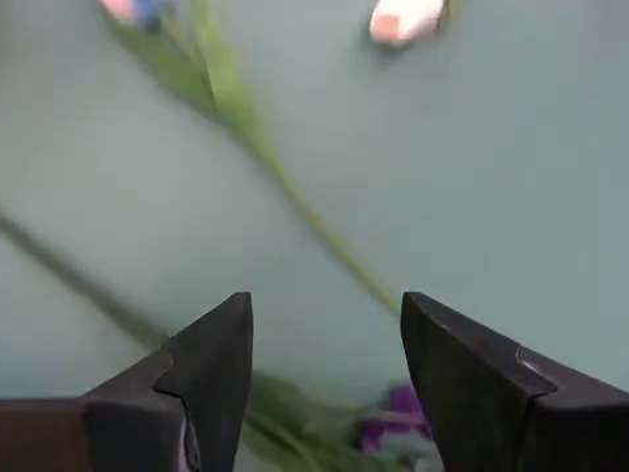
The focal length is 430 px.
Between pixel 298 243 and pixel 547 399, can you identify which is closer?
pixel 547 399

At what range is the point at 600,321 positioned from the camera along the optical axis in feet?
1.070

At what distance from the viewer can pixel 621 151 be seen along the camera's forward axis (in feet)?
1.106

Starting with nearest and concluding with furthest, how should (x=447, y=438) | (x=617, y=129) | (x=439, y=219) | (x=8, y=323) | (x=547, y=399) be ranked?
(x=547, y=399)
(x=447, y=438)
(x=8, y=323)
(x=439, y=219)
(x=617, y=129)

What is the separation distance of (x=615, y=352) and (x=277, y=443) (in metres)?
0.272

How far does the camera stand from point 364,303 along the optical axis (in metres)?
0.250

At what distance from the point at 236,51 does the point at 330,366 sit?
0.179 meters

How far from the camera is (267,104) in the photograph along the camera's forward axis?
0.751 ft

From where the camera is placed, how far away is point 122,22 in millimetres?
199

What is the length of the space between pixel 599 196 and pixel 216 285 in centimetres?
29.0

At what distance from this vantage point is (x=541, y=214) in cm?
30.5

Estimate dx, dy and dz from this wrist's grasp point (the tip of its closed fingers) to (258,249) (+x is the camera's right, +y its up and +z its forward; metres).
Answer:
(-0.034, 0.013, 0.116)

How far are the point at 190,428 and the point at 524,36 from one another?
0.334m

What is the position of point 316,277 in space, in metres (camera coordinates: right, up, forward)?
(0.000, -0.023, 0.239)

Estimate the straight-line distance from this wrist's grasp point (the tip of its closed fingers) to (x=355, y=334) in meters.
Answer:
0.144

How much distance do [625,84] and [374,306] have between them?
272mm

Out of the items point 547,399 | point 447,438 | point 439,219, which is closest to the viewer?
point 547,399

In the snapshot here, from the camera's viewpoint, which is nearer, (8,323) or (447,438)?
(447,438)

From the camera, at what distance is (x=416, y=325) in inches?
3.82

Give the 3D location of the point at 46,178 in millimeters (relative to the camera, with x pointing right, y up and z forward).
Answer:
(-123, 26, 187)

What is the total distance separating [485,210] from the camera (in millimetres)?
286

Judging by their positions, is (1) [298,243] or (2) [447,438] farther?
(1) [298,243]

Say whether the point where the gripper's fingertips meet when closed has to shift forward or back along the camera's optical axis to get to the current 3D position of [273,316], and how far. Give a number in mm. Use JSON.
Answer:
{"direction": "forward", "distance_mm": 119}

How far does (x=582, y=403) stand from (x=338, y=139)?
204 mm

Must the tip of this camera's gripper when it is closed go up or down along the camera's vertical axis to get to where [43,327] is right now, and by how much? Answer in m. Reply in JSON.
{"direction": "down", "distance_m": 0.021}

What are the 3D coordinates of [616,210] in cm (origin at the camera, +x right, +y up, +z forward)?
(22.9, 1.9, 33.5)

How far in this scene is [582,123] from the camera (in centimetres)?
32.1
